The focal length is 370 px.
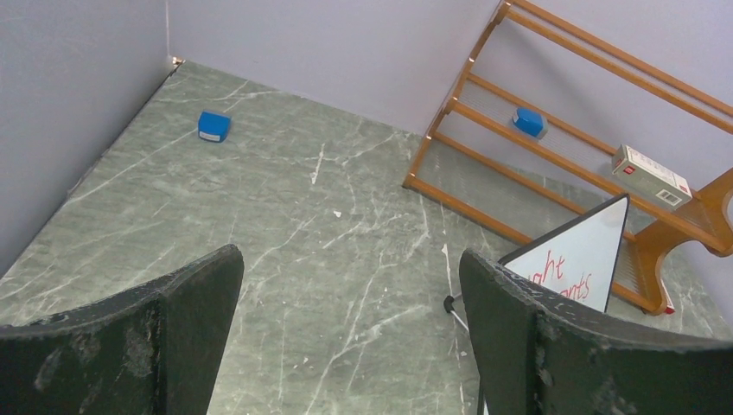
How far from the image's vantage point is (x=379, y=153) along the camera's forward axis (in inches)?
27.11

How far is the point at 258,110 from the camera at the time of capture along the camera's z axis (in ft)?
2.150

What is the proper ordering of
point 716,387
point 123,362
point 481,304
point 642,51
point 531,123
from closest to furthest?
point 716,387 < point 123,362 < point 481,304 < point 531,123 < point 642,51

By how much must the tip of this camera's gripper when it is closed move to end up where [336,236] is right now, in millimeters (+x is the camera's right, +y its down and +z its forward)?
(-35, 20, 384)

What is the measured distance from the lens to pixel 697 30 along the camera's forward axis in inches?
23.21

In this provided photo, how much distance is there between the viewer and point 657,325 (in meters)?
0.635

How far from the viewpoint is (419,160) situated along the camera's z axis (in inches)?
25.90

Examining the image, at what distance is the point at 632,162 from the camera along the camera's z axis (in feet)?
1.883

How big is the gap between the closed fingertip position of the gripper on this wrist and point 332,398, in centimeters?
30.5

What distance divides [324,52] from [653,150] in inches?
27.14

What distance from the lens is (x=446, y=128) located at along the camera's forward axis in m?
0.760

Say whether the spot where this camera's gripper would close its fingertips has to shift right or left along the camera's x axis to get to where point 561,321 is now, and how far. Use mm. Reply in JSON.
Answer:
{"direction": "right", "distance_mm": 46}

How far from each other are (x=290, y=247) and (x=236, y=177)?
13.9 centimetres

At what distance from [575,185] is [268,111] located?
2.236ft

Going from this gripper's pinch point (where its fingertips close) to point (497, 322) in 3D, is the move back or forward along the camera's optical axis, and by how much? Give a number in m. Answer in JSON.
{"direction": "back", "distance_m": 0.043}

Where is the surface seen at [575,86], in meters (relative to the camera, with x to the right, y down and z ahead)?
(0.382, -0.224, 0.673)

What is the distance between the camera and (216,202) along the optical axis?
0.502 meters

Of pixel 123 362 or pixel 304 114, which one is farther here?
pixel 304 114

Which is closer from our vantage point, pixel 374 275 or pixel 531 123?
pixel 374 275

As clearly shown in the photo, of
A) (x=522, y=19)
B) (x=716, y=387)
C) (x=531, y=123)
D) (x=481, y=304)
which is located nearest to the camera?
(x=716, y=387)

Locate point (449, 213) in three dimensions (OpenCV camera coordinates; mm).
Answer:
(144, 7, 642)

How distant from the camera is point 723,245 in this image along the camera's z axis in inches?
22.10

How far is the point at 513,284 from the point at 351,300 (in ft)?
1.276

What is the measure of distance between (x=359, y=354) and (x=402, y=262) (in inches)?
6.07

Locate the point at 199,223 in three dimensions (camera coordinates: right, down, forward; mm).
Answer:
(-212, 17, 473)

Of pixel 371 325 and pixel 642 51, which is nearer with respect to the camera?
pixel 371 325

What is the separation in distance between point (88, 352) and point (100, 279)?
15.80 inches
